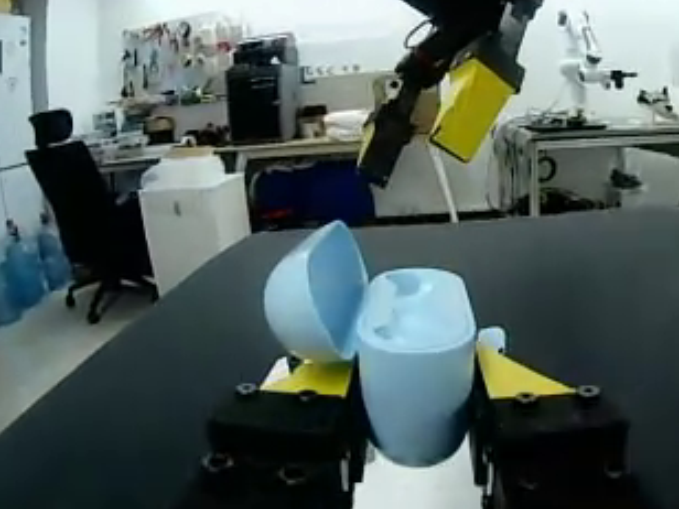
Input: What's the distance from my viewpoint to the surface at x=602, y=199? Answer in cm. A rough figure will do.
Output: 274 cm
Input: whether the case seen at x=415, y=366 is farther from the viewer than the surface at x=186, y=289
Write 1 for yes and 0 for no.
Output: 0
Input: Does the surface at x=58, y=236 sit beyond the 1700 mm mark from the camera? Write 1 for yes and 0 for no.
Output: 1
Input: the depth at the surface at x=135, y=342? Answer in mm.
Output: 393 mm
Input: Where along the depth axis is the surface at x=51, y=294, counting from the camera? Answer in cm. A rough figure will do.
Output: 264 cm
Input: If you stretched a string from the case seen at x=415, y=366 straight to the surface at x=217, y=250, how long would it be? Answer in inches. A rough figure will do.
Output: 88 in
